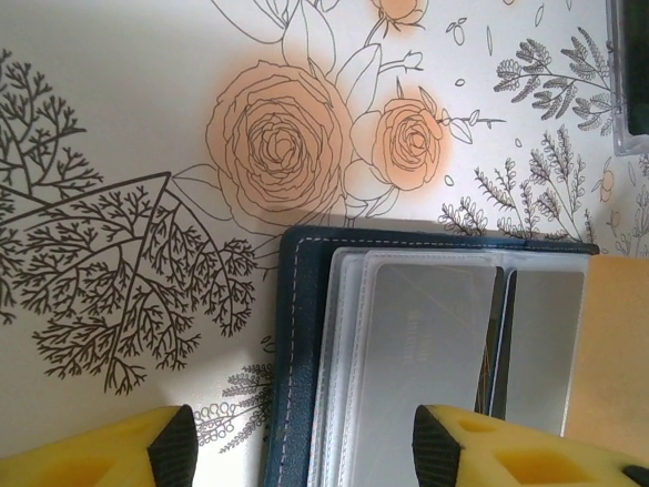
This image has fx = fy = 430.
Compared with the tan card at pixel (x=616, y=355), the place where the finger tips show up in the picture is lower.
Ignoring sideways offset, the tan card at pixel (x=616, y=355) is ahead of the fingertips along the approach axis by 7.0 cm.
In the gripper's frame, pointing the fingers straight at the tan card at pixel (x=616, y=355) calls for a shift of 12.5 cm to the right and 3.5 cm down.
